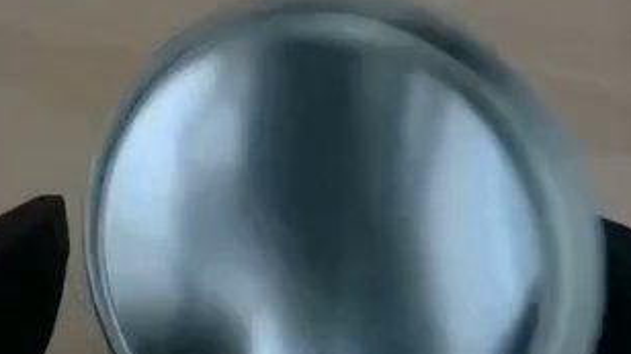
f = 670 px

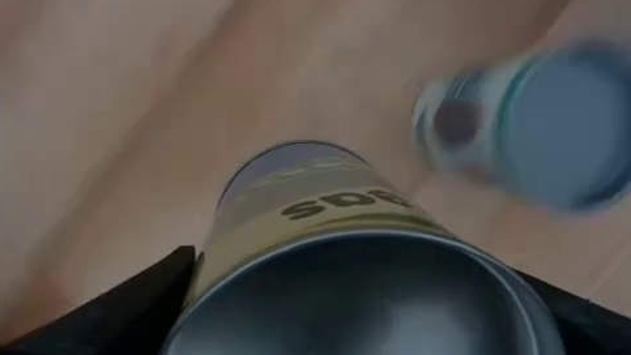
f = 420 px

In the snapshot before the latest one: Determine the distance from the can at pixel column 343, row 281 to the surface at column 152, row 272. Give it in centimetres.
Looks like 2.2 cm.

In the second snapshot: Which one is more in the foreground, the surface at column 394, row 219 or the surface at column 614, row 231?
The surface at column 394, row 219 is nearer.

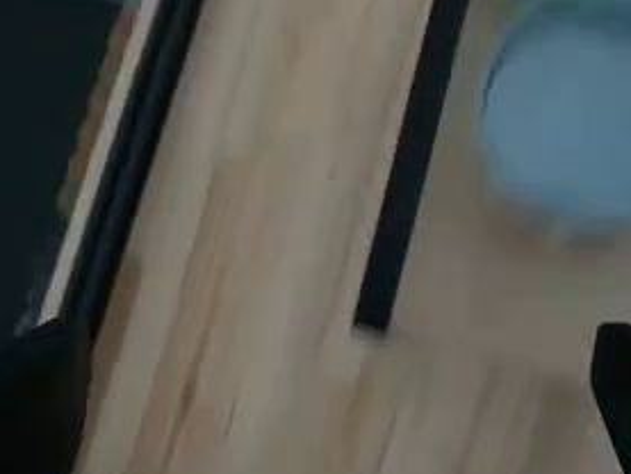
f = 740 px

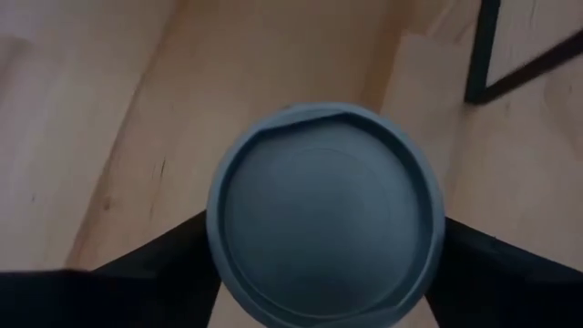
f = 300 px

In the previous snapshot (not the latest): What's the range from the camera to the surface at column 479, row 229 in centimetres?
I'd say 25.5 cm.

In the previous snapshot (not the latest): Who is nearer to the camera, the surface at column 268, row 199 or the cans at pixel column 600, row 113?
The cans at pixel column 600, row 113.

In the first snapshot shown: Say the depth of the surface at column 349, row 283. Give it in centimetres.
Approximately 8.0 cm.

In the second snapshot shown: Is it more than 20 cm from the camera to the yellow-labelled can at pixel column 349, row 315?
no

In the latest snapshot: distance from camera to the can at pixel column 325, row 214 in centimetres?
8.5 cm from the camera.

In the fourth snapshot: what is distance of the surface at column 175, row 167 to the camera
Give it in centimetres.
I'd say 16.6 cm.

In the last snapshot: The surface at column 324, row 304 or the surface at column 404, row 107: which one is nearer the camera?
The surface at column 324, row 304 is nearer.

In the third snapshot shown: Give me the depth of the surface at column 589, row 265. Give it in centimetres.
Somewhere near 24.5 cm.

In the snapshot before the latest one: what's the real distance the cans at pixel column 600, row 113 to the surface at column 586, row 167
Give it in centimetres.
About 1.6 cm apart.

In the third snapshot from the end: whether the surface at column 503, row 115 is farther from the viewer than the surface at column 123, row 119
no

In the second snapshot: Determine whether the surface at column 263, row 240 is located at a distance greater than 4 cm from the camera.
yes

